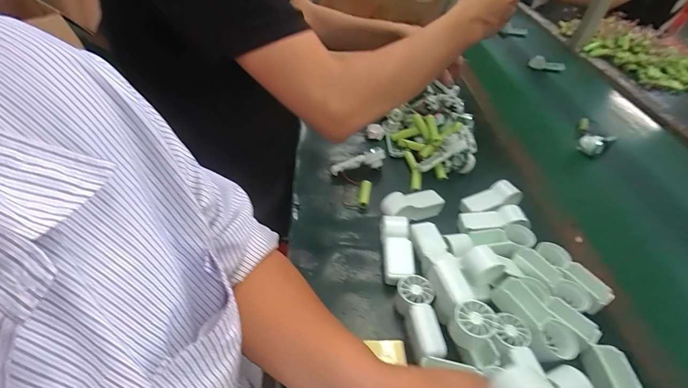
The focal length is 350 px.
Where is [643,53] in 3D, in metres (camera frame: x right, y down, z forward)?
(0.939, -0.439, 1.097)

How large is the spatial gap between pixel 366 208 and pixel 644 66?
105.7 centimetres

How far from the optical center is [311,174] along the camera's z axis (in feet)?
1.896

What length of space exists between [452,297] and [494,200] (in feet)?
0.758

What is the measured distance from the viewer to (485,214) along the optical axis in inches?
19.91

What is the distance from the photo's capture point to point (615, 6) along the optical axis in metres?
1.452

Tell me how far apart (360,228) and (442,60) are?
0.408m

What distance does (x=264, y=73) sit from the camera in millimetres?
416

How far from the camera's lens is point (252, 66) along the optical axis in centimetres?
41.6

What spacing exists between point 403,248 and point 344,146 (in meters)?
0.260

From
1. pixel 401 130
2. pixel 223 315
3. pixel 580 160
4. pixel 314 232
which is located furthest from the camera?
pixel 580 160

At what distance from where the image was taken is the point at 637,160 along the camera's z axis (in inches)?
26.54

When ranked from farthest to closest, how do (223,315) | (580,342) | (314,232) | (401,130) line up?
(401,130) → (314,232) → (580,342) → (223,315)

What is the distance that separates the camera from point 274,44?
0.392 m

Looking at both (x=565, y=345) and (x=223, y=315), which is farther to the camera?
(x=565, y=345)

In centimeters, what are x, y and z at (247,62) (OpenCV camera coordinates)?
(-11.4, -15.6, 41.6)

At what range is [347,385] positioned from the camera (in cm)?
24.4

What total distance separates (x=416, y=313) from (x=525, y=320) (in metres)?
0.117

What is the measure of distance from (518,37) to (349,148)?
0.935m

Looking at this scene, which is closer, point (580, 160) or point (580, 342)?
point (580, 342)

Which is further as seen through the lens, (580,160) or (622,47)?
(622,47)

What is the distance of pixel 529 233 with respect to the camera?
476mm

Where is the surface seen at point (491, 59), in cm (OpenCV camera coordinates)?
(45.5, -41.3, 107.9)
